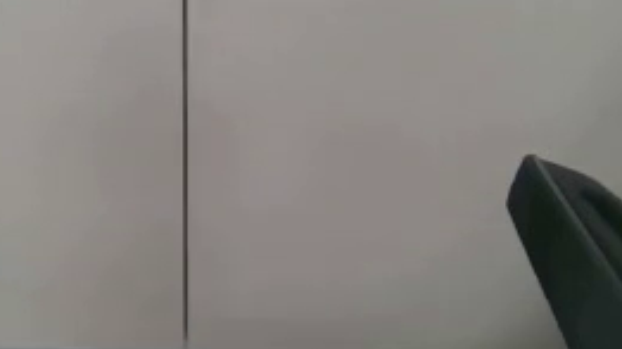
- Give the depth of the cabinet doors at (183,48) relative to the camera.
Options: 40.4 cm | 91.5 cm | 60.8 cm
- 60.8 cm
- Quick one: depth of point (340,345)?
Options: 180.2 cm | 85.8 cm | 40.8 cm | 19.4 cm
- 85.8 cm
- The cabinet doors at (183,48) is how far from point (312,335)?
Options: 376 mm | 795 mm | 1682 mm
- 376 mm
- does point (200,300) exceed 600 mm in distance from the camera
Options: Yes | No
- Yes
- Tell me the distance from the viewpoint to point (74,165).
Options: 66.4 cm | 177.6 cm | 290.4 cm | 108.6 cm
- 66.4 cm
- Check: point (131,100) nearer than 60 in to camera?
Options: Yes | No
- Yes
